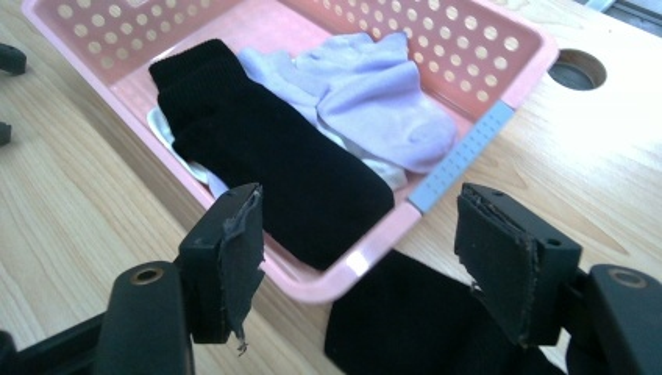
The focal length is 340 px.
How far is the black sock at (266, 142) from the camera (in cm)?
24.6
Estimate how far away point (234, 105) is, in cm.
24.7
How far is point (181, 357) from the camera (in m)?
0.048
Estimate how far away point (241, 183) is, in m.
0.227
